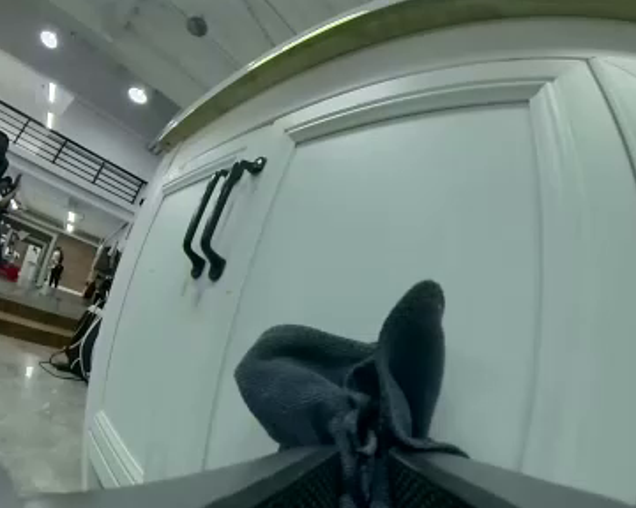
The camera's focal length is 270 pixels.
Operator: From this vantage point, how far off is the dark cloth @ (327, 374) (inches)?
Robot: 4.4 in
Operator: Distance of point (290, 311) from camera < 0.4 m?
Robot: yes
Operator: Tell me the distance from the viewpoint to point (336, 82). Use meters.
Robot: 0.256 m
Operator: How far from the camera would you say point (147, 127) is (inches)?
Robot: 224.6 in
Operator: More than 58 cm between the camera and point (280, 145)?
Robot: no
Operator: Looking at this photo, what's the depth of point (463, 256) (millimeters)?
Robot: 110 mm
